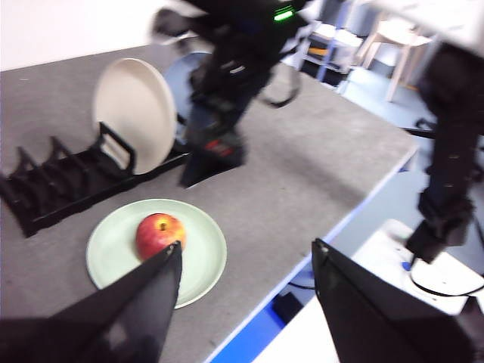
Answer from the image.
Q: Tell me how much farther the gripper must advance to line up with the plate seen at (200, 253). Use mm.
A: approximately 358 millimeters
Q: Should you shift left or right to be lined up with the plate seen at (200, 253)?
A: left
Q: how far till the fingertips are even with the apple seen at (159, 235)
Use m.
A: approximately 0.314 meters
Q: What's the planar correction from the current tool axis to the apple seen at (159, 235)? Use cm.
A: 12.4 centimeters left / 17.0 centimeters down
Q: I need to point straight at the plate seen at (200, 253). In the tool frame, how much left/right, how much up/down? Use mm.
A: 75 millimeters left / 227 millimeters down
